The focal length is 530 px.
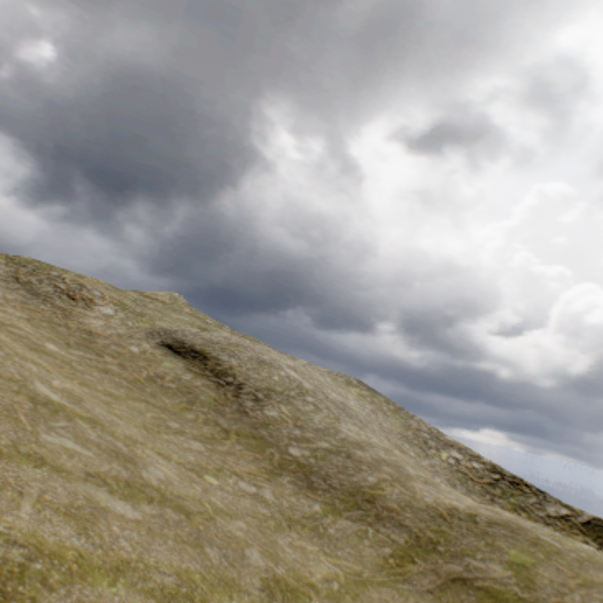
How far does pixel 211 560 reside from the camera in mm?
11518

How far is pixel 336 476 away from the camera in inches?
866

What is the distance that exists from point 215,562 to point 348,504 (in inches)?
370

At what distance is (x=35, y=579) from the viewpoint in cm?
696

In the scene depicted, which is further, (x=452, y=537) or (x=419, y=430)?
(x=419, y=430)

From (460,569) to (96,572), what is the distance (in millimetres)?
13237

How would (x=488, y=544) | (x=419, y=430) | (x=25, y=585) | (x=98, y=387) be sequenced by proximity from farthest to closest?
(x=419, y=430), (x=98, y=387), (x=488, y=544), (x=25, y=585)

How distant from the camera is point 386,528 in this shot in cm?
1901

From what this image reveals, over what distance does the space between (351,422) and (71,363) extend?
16.6 metres

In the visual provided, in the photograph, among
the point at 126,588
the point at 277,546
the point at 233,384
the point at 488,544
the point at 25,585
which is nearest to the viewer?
the point at 25,585

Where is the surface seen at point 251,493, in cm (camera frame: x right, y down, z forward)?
(-178, 678, 1828)

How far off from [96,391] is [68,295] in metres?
18.8

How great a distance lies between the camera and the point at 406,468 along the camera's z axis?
26.1 meters

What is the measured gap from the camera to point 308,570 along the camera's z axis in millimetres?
14160

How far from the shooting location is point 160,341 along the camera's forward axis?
111ft

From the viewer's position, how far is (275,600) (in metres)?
11.8

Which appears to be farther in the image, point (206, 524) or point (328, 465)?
point (328, 465)

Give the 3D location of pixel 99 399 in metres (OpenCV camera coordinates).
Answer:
(-7.70, 3.80, 19.74)

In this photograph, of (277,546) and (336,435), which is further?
(336,435)

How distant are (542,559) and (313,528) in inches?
320

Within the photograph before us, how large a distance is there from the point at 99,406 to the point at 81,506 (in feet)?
28.3

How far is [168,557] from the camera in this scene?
10.3 metres

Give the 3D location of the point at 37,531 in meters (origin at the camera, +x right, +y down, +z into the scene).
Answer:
(-4.09, 3.58, 7.94)
